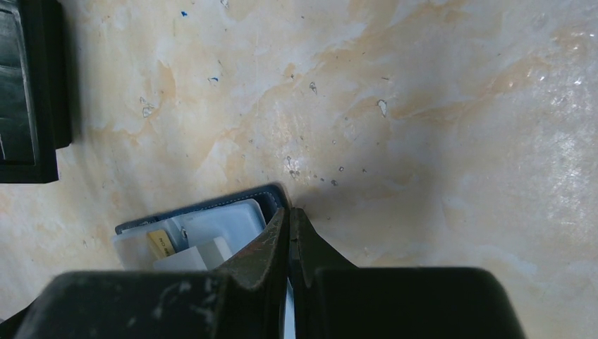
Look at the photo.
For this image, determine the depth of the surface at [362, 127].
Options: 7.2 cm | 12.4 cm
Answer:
12.4 cm
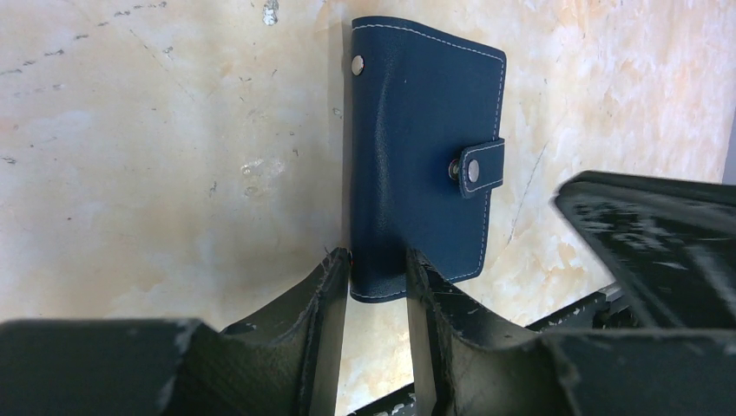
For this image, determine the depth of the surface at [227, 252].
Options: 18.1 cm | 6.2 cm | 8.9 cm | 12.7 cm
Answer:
12.7 cm
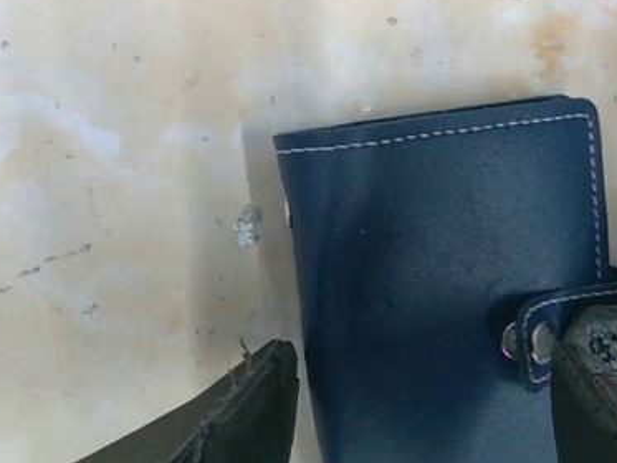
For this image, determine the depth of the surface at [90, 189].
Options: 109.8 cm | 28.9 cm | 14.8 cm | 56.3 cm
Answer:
14.8 cm
